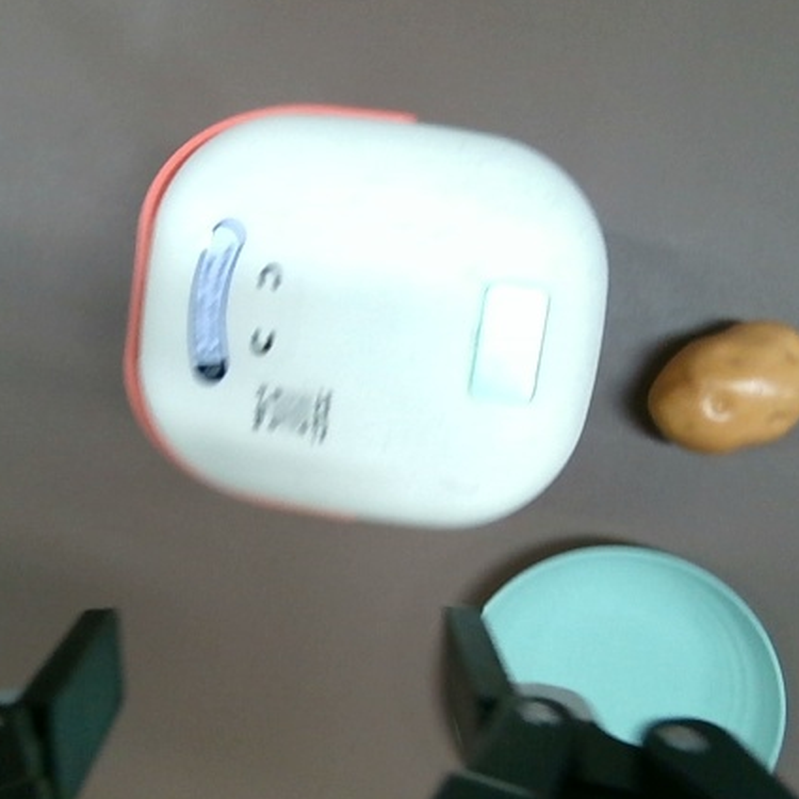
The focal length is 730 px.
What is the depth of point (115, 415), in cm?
49.2
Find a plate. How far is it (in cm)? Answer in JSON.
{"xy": [630, 628], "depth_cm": 45.7}
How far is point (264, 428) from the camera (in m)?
0.293
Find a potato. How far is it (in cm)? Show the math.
Position in the image: (733, 389)
Edge pixels: (713, 335), (756, 445)
Apparent size = sqrt((756 - 713)**2 + (445 - 335)**2) = 118 px
True size ~ 6.6 cm
Distance from the camera = focal length * true size / apparent size = 730 * 6.6 / 118 = 40.8 cm
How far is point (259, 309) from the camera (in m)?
0.287
